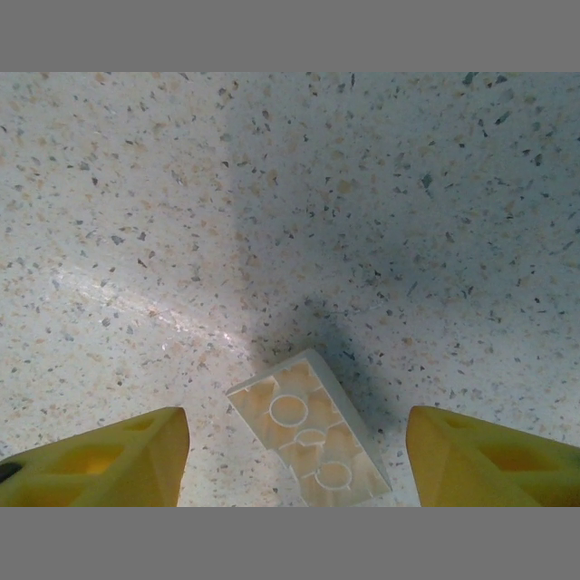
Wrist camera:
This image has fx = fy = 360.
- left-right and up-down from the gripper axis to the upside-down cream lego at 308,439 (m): right: 0.005, down: 0.031
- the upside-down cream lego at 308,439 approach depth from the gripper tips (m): 0.023
